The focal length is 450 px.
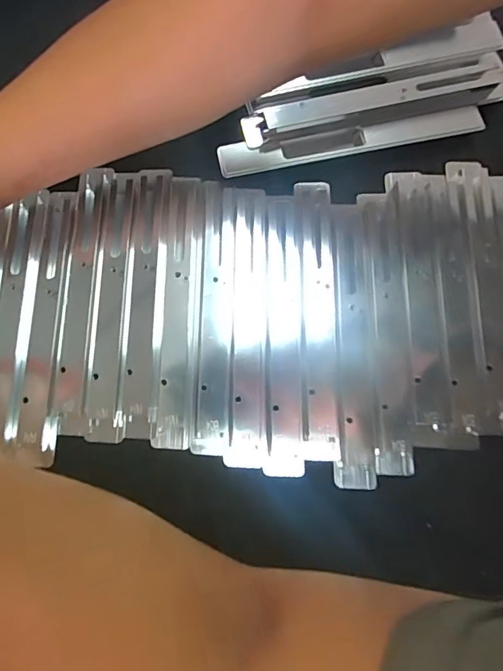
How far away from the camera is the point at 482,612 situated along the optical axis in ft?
0.62

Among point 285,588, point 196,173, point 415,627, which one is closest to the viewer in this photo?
point 415,627

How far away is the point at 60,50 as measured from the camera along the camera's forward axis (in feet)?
0.77

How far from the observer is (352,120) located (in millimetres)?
364

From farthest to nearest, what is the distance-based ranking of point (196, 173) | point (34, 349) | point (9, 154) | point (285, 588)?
point (196, 173) > point (34, 349) > point (9, 154) > point (285, 588)

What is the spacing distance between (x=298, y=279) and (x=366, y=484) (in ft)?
0.49

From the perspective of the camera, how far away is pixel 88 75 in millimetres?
233

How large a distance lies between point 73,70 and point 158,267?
140mm

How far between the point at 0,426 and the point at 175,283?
160 mm

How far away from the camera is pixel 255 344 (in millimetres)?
333

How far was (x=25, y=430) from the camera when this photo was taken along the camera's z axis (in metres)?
0.29

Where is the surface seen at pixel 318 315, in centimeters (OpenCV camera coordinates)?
(4.5, -1.7, 34.1)

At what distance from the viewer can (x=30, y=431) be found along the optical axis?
0.962 feet

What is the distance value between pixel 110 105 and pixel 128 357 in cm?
16.4

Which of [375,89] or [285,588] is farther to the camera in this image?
[375,89]

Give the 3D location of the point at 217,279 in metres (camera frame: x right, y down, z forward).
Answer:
(-0.028, -0.043, 0.333)

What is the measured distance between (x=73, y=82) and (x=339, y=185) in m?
0.21

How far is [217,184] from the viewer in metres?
0.36

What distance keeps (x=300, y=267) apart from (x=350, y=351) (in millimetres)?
70

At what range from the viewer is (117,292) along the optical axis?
1.050 feet

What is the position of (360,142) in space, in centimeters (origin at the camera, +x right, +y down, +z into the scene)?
(8.4, -16.0, 38.2)

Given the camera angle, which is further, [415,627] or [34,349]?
[34,349]
